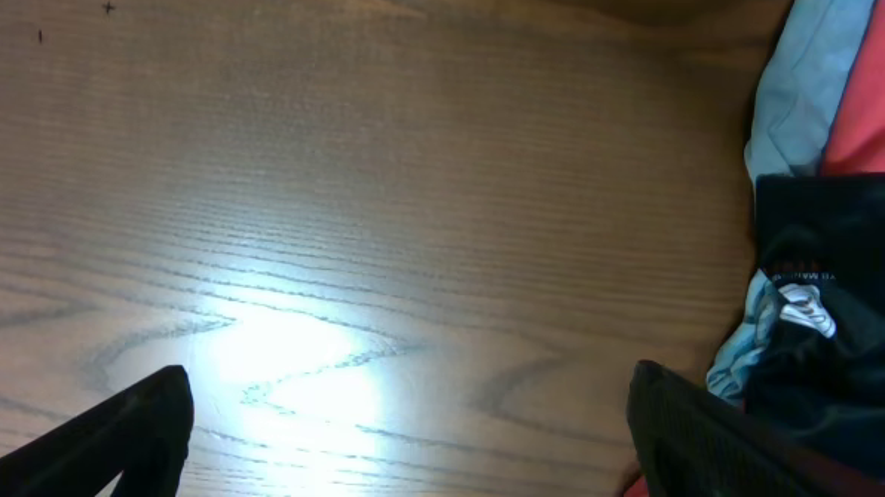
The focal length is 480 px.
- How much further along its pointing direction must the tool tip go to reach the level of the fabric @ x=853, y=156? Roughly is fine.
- 18 centimetres
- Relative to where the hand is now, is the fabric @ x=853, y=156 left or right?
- right
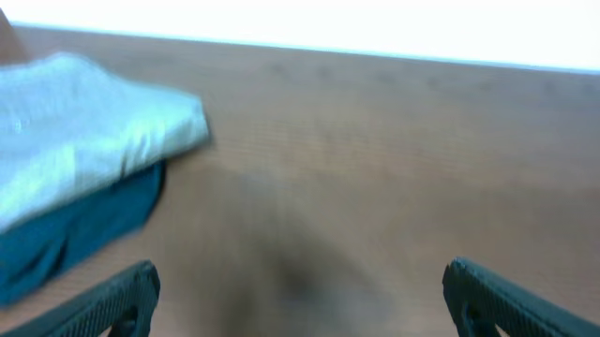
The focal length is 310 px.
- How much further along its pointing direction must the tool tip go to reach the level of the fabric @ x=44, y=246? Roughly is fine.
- 13 centimetres
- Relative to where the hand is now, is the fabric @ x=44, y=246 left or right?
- left
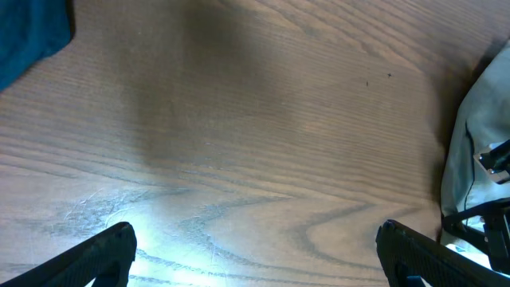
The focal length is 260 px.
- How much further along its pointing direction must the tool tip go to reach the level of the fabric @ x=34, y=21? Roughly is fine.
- 13 centimetres
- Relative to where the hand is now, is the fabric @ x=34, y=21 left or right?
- left
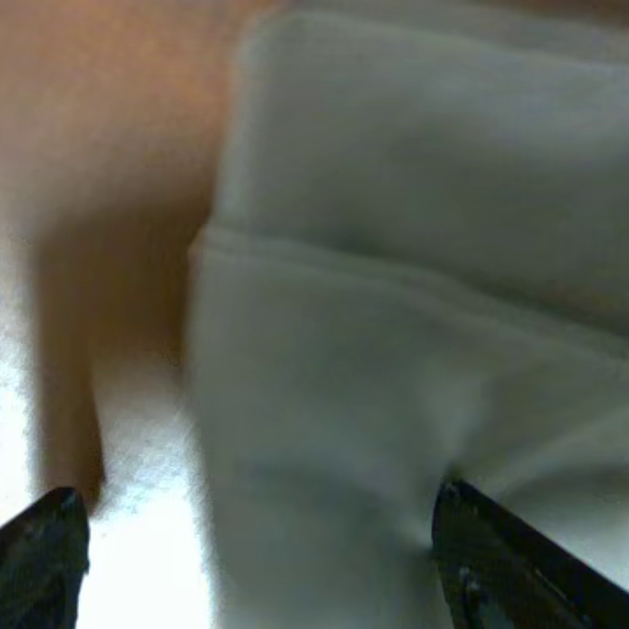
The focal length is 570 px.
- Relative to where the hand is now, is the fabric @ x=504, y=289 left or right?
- right
